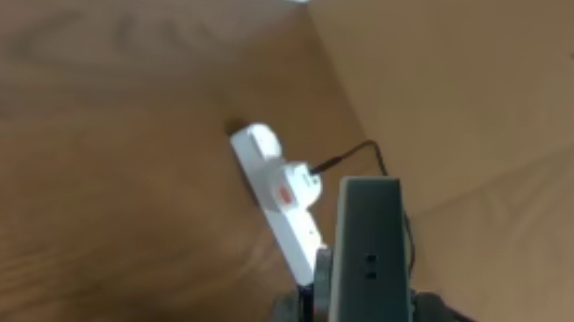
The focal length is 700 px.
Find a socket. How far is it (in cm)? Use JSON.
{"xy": [280, 183], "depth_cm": 75.4}
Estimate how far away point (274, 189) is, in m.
0.758
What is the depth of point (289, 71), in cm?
103.3
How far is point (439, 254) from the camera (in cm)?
115.4
